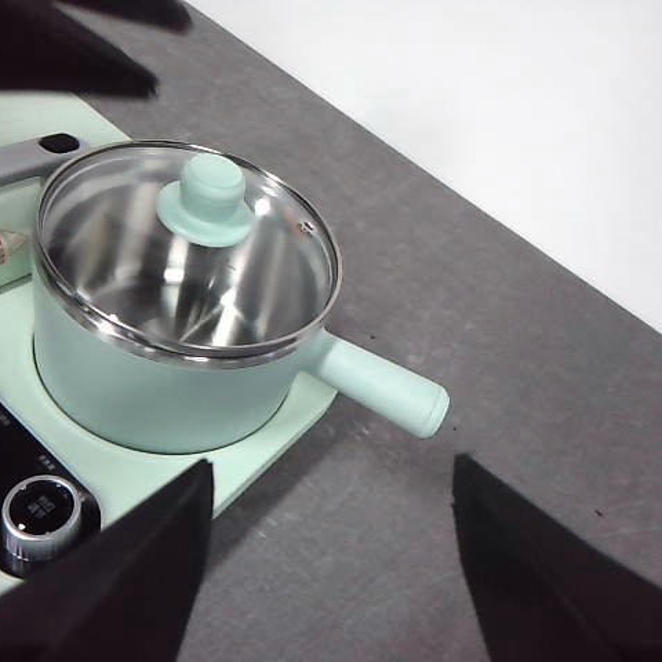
Which has fewer pixel columns between it and the image's left edge: the dials at pixel (43, 509) or the steamer at pixel (157, 393)?
=> The dials.
In the camera's view, which way, left or right, should the steamer at pixel (157, 393) be pushed to move it toward the gripper?
=> Right.
